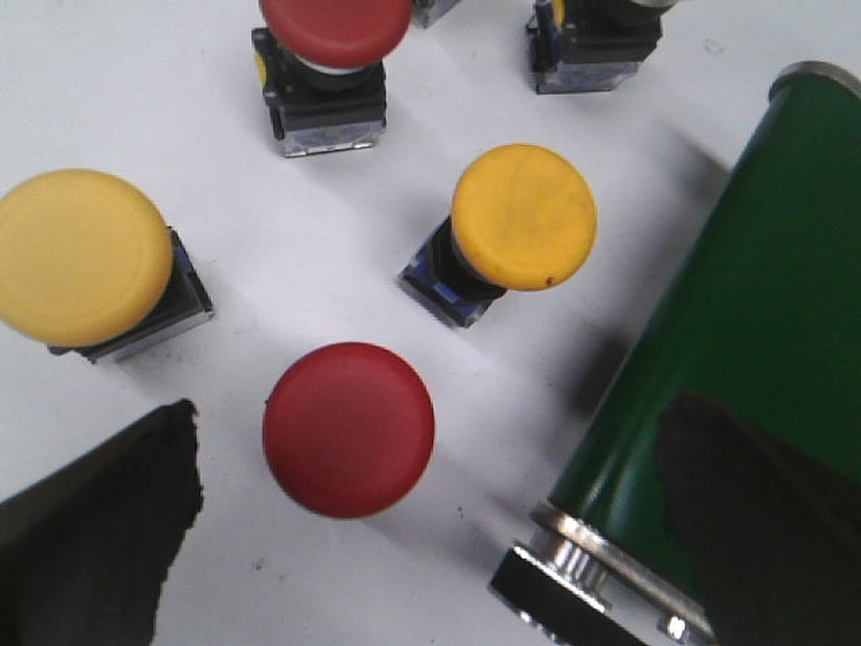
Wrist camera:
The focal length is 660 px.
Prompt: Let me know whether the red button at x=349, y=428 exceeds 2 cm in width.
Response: yes

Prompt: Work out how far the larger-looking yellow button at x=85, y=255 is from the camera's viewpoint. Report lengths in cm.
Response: 14 cm

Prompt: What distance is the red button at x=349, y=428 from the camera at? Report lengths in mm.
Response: 147 mm

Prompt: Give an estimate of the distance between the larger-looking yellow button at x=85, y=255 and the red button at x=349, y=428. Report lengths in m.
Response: 0.07 m

